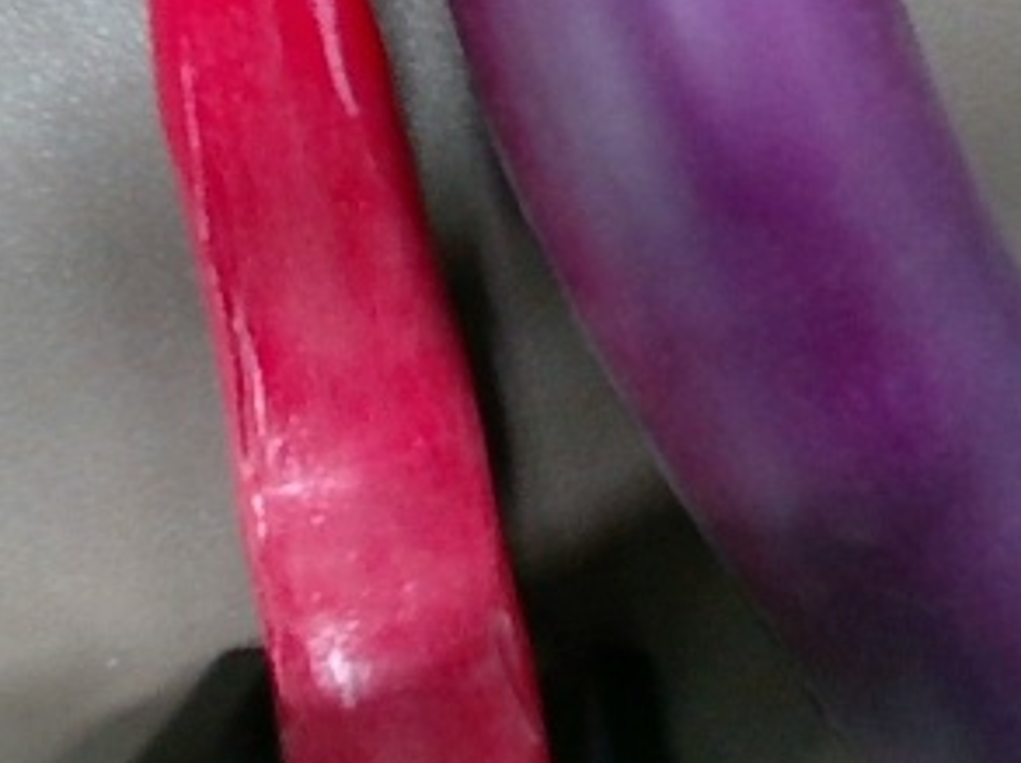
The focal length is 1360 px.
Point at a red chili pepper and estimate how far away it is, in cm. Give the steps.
Pixel: (339, 412)
Edge pixels: (192, 240), (419, 200)
Apparent span = √((419 − 192)² + (240 − 200)²) = 230 px
True span ≈ 2.1 cm
Depth = focal length × true span ÷ apparent span = 1360 × 2.1 ÷ 230 = 12.4 cm
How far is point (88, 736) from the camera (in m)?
0.148
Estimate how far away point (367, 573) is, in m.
0.128
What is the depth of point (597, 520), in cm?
15.0
